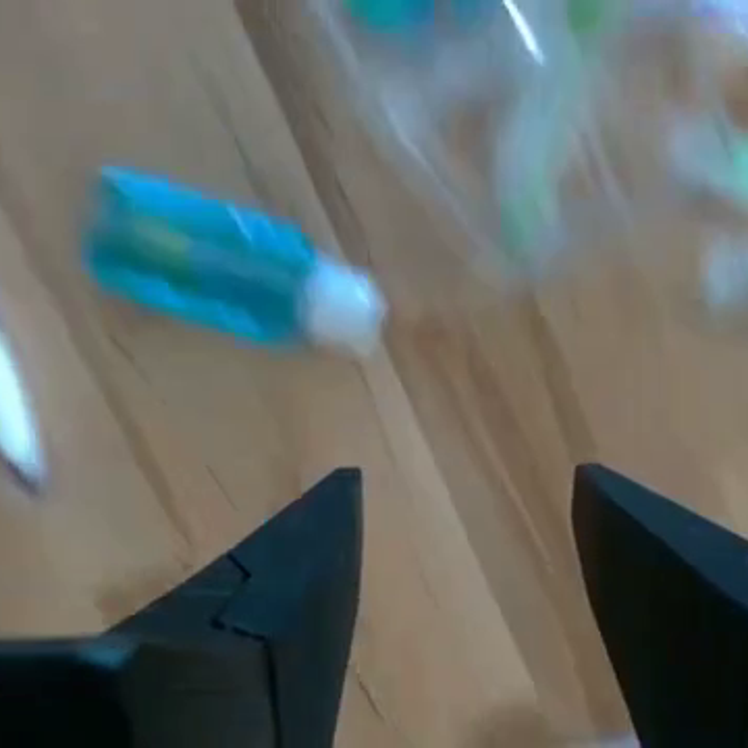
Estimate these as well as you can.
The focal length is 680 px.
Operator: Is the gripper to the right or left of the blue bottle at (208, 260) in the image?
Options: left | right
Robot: right
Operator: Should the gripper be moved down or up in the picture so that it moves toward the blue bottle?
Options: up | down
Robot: up
